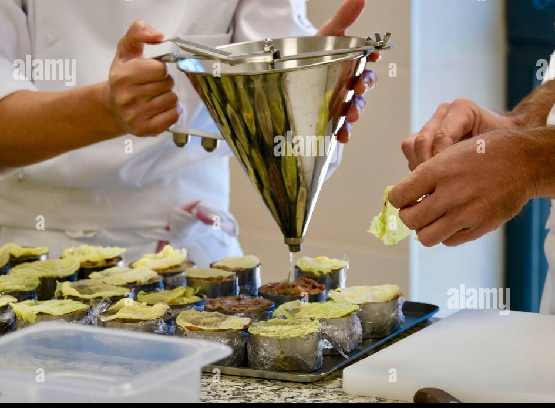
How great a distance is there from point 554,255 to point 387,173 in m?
1.40

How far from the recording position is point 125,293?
4.49 feet

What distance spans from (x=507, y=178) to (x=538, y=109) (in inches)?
23.5

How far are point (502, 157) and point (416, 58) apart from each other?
5.68 ft

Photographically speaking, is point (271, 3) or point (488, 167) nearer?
point (488, 167)

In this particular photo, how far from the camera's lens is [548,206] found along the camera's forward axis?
3.08 m

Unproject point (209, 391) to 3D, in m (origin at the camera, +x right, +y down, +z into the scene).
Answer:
(-0.08, 0.23, 1.06)

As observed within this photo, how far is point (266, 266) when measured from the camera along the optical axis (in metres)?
3.23

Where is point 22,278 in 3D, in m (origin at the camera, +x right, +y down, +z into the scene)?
(-0.43, 0.13, 1.44)

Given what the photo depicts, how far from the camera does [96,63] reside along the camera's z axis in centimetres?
182

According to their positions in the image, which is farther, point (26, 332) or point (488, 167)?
point (488, 167)

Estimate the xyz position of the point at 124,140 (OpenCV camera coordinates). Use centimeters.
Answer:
(-33, -14, 181)

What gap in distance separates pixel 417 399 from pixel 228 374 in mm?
282

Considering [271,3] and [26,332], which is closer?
[26,332]

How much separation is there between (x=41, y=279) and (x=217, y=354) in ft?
2.53

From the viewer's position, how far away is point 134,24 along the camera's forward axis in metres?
1.46

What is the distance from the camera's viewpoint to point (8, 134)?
1.65m

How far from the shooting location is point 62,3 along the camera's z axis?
1781 millimetres

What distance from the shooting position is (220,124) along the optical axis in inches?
50.4

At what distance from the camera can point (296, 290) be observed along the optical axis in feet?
4.50

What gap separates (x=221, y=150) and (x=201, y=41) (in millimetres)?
242

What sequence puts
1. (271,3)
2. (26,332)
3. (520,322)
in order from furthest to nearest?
1. (271,3)
2. (520,322)
3. (26,332)

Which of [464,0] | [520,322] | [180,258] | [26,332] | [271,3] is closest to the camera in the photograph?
[26,332]
